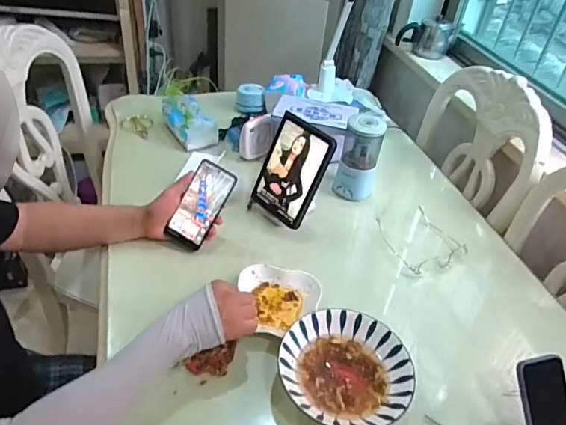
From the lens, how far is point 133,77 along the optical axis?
1717 millimetres

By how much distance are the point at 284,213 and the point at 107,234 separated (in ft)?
1.109

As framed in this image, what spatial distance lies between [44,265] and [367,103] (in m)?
1.005

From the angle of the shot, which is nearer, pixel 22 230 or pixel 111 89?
pixel 22 230

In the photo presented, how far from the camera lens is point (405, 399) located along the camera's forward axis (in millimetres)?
628

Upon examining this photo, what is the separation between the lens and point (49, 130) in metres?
1.205

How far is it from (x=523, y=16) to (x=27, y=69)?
1443 mm

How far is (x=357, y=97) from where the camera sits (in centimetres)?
139.4

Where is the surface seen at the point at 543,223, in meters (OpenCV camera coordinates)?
(0.614, 0.025, 1.081)

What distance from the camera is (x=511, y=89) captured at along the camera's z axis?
3.396 feet

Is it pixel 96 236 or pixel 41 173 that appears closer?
pixel 96 236

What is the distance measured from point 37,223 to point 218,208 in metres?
0.323

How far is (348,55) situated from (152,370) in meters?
1.337

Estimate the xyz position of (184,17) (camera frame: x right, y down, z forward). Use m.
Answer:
(-0.411, -0.811, 1.912)

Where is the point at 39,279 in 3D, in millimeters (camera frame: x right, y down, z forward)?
(-639, 175, 1204)

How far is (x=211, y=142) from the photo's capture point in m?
1.143

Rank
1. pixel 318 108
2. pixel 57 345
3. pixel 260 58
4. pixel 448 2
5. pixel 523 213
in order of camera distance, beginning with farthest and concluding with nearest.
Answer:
1. pixel 260 58
2. pixel 448 2
3. pixel 57 345
4. pixel 318 108
5. pixel 523 213

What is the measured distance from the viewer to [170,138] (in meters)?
1.175

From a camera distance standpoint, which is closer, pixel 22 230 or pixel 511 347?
pixel 22 230

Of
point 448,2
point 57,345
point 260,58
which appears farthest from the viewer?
point 260,58

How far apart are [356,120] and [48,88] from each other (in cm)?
132.0

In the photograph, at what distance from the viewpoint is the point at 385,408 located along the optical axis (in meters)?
0.638

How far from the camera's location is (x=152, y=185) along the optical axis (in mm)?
1135
